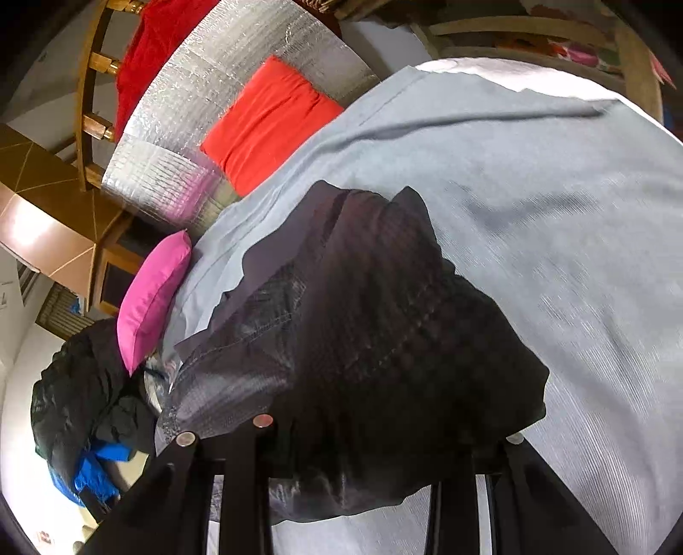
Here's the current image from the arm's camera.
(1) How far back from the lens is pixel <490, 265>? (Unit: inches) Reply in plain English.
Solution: I'd estimate 6.6 in.
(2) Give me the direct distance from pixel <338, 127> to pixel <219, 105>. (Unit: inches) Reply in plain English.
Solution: Looks like 20.5 in.
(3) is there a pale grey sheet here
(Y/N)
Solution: Y
